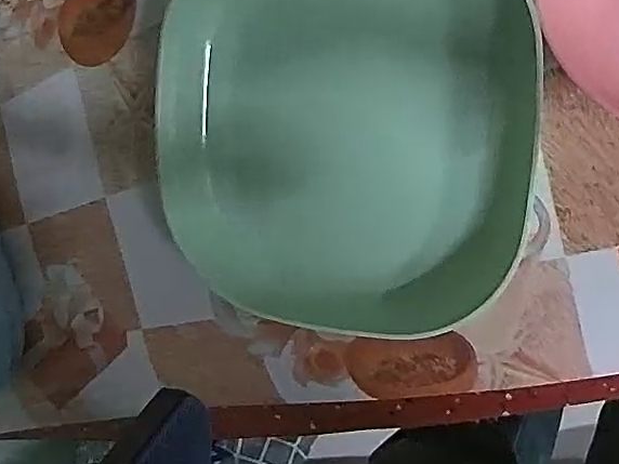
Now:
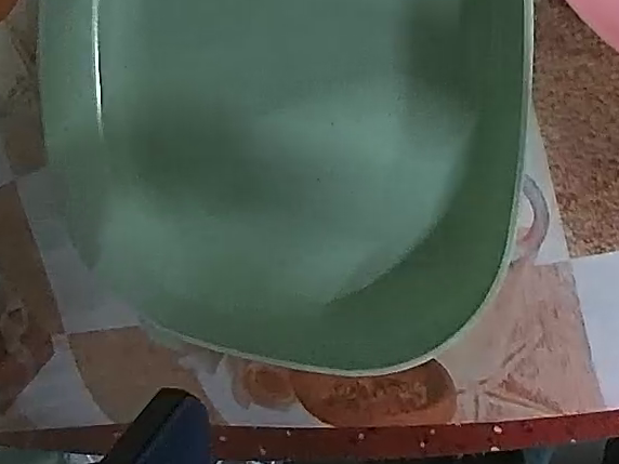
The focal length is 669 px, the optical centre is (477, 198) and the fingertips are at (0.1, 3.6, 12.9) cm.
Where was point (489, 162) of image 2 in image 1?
[508, 186]
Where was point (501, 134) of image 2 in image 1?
[517, 165]
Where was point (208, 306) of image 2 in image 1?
[287, 294]
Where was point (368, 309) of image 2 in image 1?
[413, 295]
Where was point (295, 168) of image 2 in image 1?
[360, 189]
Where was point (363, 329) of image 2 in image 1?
[409, 309]
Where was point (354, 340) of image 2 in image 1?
[403, 318]
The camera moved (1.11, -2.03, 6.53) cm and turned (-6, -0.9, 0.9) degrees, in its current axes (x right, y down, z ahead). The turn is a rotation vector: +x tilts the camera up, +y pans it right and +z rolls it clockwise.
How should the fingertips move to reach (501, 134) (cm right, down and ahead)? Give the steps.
In image 1: (517, 165)
Lens distortion: small
Corrected for the turn = (517, 165) rotated by (6, 0.9, -0.9) degrees = (527, 93)
Shift in y = 93 - 134 = -41 px
Pixels from centre = 93 - 198 = -105 px
Depth = (focal length × move down - pixels from centre × move ahead) / shift = (669 × (-2.03) - (-105) × 6.53) / (-41) = (-1358.07 - (-685.65)) / (-41) = -672.42 / (-41) = 16.4 cm
Right of the camera = (x - centre x) × depth / focal length = (501 - 477) × 16.4 / 669 = 0.6 cm
Down from the camera = (y - centre y) × depth / focal length = (134 - 198) × 16.4 / 669 = -1.6 cm
Offset = (right, down, depth) - fingertips = (0.6, -1.6, 16.4) - (0.1, 3.6, 12.9) = (0.5, -5.2, 3.5) cm
Is that point where the fingertips would close? no
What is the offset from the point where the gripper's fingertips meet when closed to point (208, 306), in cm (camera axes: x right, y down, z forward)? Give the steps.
In image 1: (287, 294)
Lens distortion: too large to triangulate
Estimated depth ≈ 18.9 cm
Right of the camera ≈ -8.2 cm
Down from the camera ≈ 3.3 cm
Offset = (right, down, depth) - fingertips = (-8.2, 3.3, 18.9) - (0.1, 3.6, 12.9) = (-8.3, -0.3, 6.0) cm
Is that point where the fingertips would close? no
